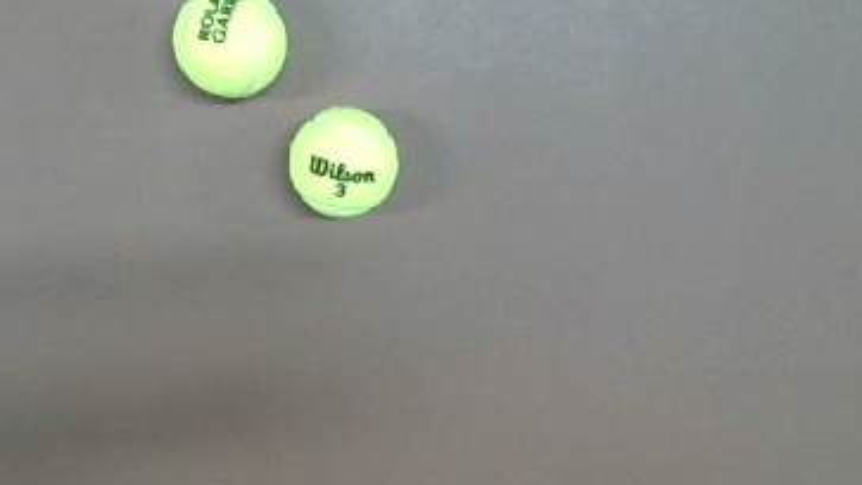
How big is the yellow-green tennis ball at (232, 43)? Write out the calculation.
Physical size ≈ 6.7 cm
Edges: (189, 0), (272, 82)
Size in the image = √((272 - 189)² + (82 - 0)²) = 117 px
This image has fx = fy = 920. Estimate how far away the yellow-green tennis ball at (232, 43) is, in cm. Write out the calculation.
Distance from the camera = focal length · physical size / size in the image = 920 · 6.7 / 117 = 52.7 cm
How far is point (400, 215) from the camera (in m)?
0.618
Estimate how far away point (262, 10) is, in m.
0.537
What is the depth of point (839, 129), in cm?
60.5
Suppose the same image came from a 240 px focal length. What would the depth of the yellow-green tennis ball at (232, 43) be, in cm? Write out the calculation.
Distance from the camera = focal length · physical size / size in the image = 240 · 6.7 / 117 = 13.7 cm
